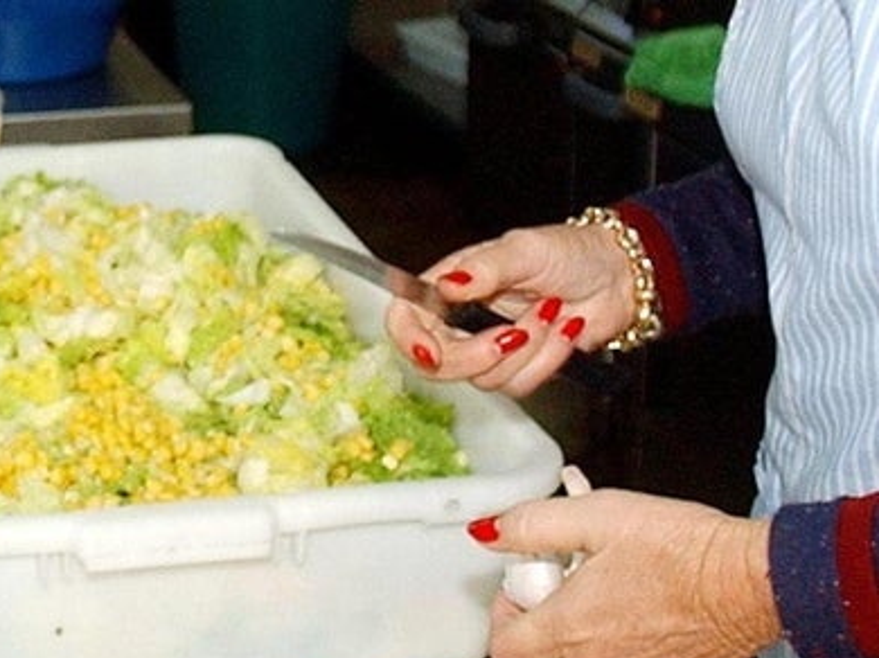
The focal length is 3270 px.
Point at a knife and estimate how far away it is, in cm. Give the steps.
Pixel: (451, 312)
Opposite edges: (276, 230), (627, 384)
Apparent size = √((627 − 276)² + (384 − 230)²) = 383 px
Actual size ≈ 21.0 cm
Depth = focal length × actual size / apparent size = 3270 × 21.0 / 383 = 179.3 cm
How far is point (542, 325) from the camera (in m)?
1.699
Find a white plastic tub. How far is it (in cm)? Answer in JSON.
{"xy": [107, 564], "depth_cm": 157.3}
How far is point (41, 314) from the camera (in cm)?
185.8
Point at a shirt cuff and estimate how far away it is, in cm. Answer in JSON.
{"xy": [810, 582], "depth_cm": 140.4}
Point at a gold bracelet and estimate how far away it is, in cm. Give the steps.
Pixel: (641, 280)
Opposite edges: (605, 208), (650, 341)
Apparent size = √((650 − 605)² + (341 − 208)²) = 140 px
Actual size ≈ 7.4 cm
Depth = focal length × actual size / apparent size = 3270 × 7.4 / 140 = 172.8 cm
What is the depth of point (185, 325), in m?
1.833
